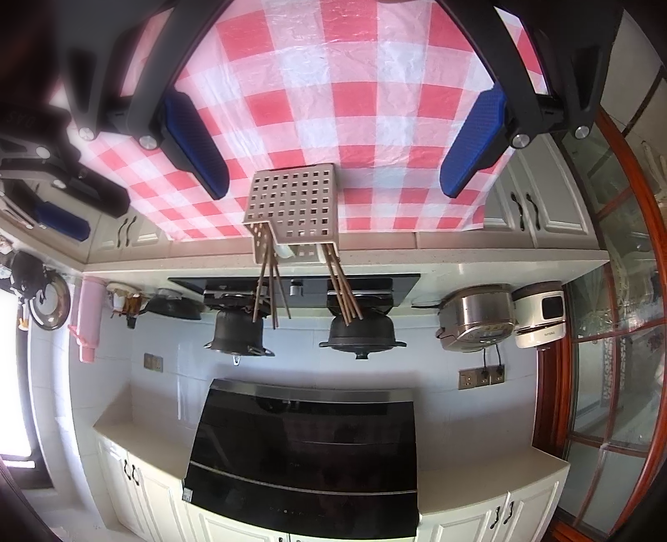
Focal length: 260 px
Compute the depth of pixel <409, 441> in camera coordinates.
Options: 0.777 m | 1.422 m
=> 0.777 m
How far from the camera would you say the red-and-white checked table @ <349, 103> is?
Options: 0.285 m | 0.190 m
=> 0.285 m
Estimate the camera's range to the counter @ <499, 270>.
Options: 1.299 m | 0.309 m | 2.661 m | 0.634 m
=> 0.634 m
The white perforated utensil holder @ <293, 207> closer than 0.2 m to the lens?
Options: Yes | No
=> No
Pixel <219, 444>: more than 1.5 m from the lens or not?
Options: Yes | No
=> No
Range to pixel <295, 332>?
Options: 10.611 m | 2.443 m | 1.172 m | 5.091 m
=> 1.172 m
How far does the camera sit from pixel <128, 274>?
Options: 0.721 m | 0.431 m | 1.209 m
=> 0.721 m
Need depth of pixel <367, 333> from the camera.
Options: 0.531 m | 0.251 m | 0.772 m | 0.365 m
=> 0.772 m
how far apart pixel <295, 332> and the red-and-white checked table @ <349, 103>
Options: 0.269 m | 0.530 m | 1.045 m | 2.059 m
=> 1.045 m
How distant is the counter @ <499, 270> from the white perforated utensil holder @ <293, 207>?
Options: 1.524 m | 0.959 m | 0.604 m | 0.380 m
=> 0.604 m
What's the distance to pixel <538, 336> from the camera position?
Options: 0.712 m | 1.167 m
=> 0.712 m
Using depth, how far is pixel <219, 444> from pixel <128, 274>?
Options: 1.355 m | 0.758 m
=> 0.758 m
